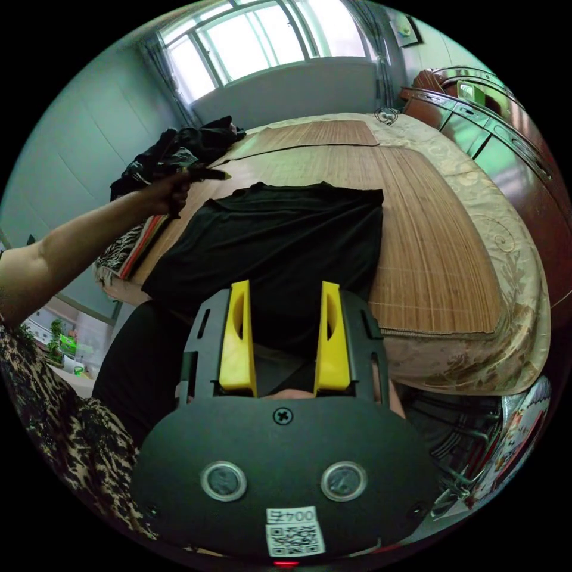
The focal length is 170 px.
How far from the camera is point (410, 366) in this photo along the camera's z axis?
9.24 inches

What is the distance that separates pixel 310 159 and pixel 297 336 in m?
0.701

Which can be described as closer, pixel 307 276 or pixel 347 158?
pixel 307 276

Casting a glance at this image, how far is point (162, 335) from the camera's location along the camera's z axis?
396mm

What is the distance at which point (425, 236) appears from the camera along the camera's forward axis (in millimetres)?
291

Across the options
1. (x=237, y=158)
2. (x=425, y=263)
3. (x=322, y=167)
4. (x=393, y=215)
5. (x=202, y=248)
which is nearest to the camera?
(x=425, y=263)

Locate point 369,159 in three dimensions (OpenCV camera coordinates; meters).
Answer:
(0.325, -0.518, 0.495)

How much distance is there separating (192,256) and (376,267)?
0.473 m

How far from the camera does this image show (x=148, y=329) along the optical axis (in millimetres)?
361

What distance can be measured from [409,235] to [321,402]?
0.405 meters

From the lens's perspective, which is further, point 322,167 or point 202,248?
point 322,167

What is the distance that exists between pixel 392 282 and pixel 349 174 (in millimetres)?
431

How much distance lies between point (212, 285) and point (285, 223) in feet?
0.755

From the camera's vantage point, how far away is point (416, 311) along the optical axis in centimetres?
23.3

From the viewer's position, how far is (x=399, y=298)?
254 mm

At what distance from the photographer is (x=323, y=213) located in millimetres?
375

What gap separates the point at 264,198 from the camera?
1.571 feet

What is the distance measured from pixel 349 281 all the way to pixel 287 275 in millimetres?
118

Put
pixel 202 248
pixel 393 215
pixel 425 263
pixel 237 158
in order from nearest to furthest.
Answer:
pixel 425 263, pixel 393 215, pixel 202 248, pixel 237 158

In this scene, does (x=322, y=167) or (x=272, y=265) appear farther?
(x=322, y=167)

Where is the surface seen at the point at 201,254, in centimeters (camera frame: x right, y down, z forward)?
(-24.7, -10.1, 42.9)

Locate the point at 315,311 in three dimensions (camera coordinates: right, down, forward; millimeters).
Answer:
(47, 37, 276)

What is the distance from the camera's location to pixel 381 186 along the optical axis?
40.7 cm
